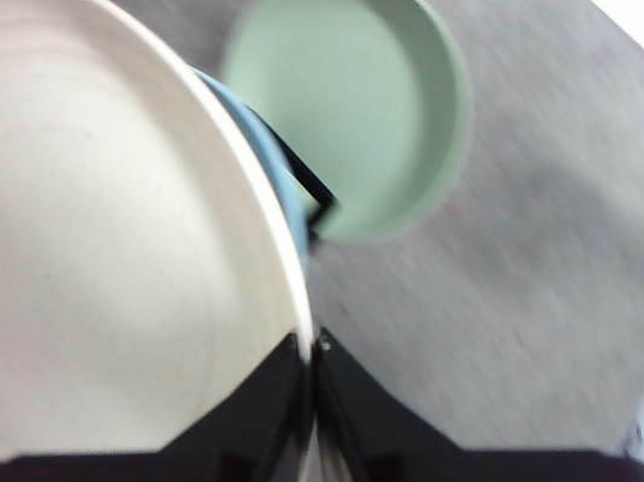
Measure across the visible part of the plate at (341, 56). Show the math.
Real size ≈ 14.9 cm
Edges: (285, 139), (450, 35)
Size in pixels = sqrt((450 - 285)^2 + (139 - 35)^2) = 195 px
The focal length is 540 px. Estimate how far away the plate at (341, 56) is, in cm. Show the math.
Depth = focal length * real size / size in pixels = 540 * 14.9 / 195 = 41.3 cm
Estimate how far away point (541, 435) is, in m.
0.45
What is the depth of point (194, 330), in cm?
15.4
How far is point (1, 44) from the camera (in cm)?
15.0
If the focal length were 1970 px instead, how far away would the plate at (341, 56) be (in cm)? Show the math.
Depth = focal length * real size / size in pixels = 1970 * 14.9 / 195 = 150.5 cm
